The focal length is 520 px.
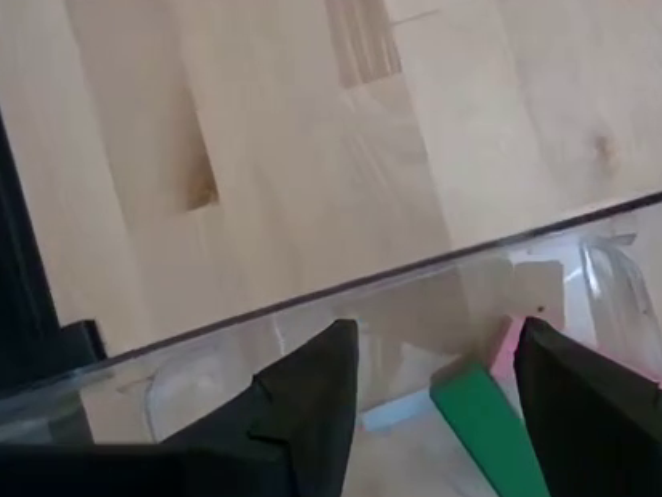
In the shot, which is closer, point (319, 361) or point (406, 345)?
point (319, 361)

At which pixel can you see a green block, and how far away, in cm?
(488, 422), 21.3 cm

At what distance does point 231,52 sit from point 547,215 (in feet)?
0.517

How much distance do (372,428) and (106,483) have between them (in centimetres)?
20.9

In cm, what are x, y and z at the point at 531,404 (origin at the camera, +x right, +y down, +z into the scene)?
(3.7, 2.9, 9.2)

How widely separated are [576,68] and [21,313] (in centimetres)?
27.7

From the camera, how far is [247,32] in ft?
0.778

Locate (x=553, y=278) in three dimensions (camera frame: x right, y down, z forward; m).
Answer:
(0.096, 0.013, 0.214)

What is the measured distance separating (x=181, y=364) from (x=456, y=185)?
0.150 m

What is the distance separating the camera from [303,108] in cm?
23.3

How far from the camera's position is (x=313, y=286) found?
235mm

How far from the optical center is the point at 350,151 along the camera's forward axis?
0.230 metres

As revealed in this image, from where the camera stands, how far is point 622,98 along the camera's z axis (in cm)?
20.6

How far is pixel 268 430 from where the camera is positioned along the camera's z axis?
0.203ft

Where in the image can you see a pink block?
(508,342)

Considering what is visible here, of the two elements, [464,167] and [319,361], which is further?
[464,167]

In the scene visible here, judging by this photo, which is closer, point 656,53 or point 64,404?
point 656,53

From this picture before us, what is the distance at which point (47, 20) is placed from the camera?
0.256 m

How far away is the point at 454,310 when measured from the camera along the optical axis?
8.77 inches
